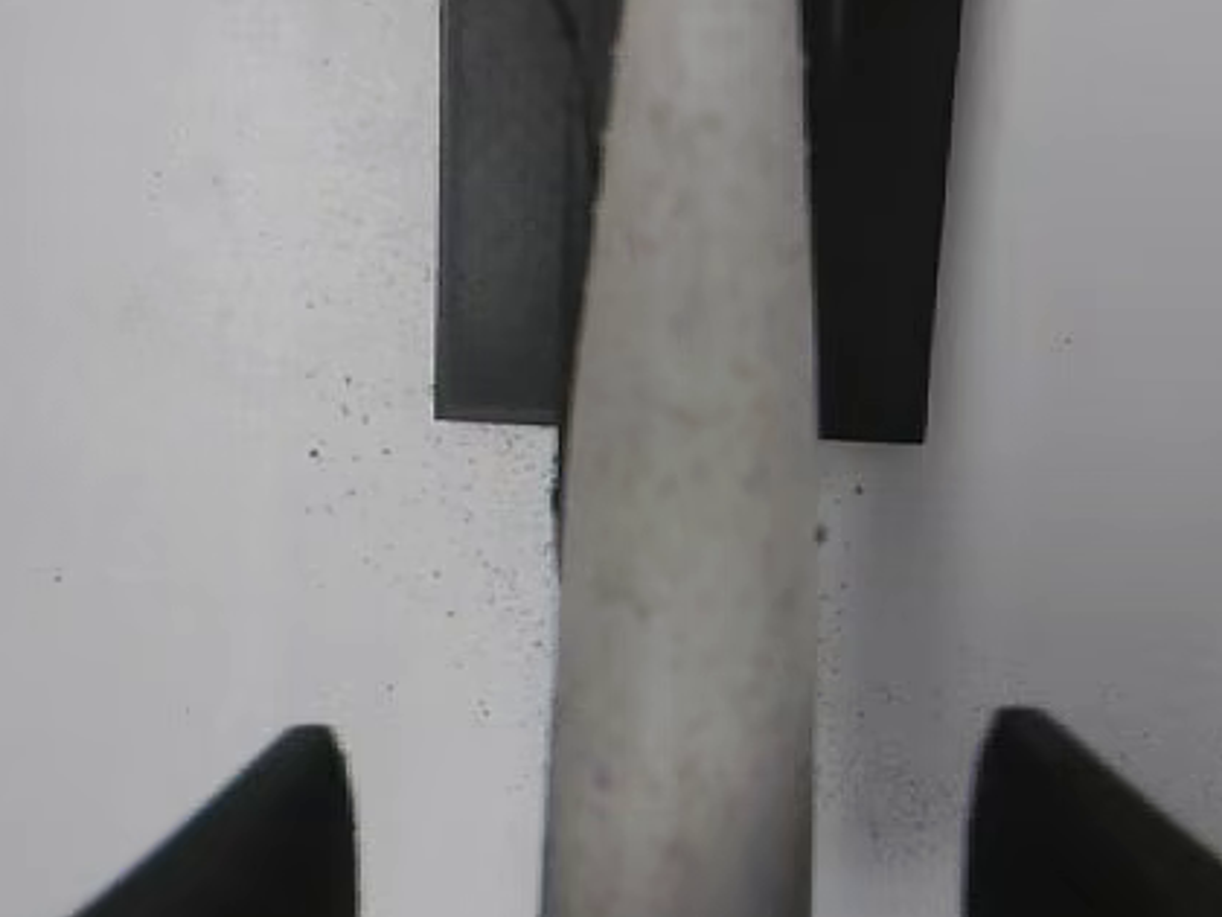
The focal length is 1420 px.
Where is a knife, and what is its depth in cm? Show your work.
Location: (679, 621)
Edges: (561, 583), (811, 594)
Size in pixels = √((811 - 561)² + (594 - 583)²) = 250 px
True size ≈ 1.6 cm
Distance from the camera = focal length · true size / size in pixels = 1420 · 1.6 / 250 = 9.1 cm
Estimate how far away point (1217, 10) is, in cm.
21.7
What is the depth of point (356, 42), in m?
0.219
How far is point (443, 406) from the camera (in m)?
0.226
